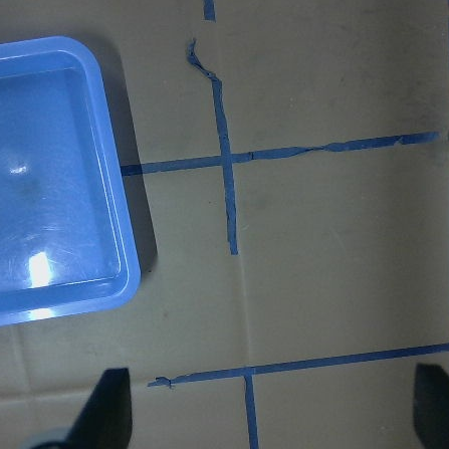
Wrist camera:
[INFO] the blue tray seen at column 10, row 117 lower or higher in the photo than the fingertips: higher
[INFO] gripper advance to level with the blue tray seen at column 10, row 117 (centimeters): 31.0
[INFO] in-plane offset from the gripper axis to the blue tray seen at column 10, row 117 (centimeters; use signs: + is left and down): (+23.3, -11.3)
